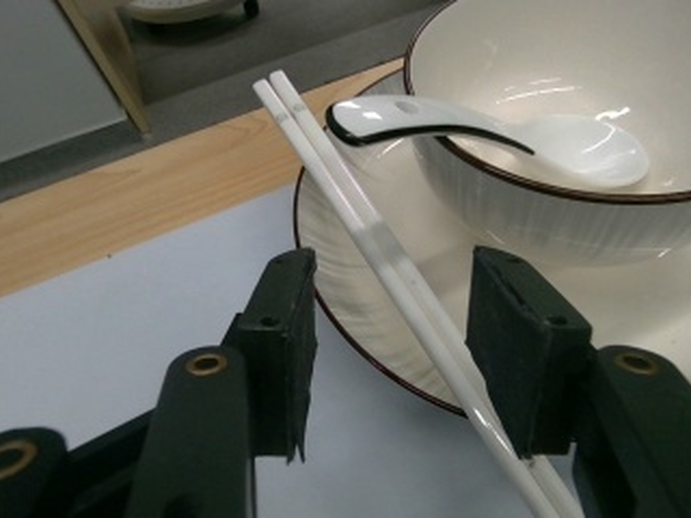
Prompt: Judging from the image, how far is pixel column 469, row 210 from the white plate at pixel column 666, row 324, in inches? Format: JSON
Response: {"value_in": 3.2}

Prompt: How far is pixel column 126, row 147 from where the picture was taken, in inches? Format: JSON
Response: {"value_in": 50.6}

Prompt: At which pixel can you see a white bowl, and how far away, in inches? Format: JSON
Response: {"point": [579, 65], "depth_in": 7.0}

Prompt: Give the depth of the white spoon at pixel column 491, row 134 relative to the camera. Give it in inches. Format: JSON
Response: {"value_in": 5.3}

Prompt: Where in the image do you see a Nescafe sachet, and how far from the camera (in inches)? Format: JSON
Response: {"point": null, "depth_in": null}

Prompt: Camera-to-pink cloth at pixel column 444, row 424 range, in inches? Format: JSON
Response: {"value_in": null}

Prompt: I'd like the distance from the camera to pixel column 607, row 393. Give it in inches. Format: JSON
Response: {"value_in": 2.5}

